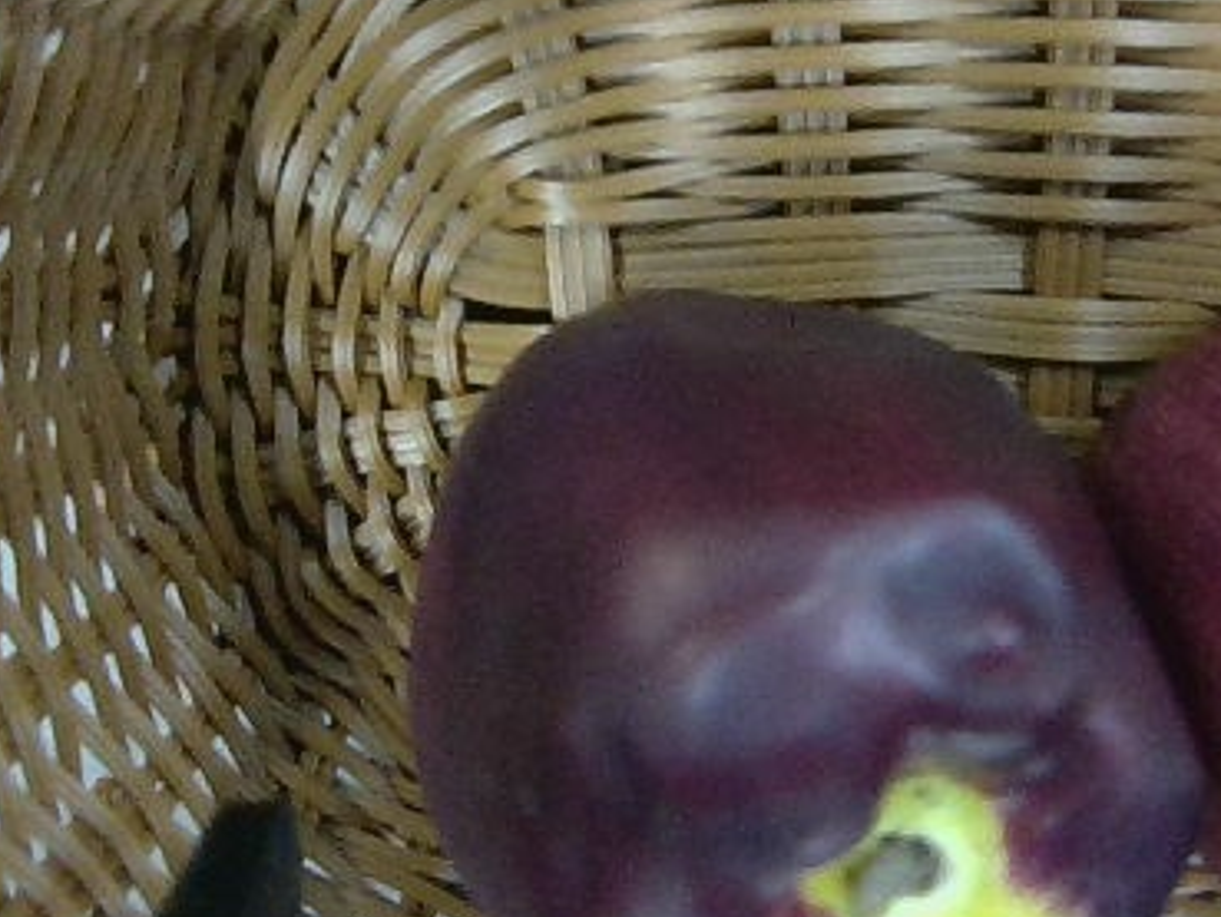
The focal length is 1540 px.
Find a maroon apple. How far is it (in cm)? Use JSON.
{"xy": [812, 756], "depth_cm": 13.6}
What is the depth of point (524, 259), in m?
0.203
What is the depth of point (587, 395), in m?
0.159
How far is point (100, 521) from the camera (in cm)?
20.0
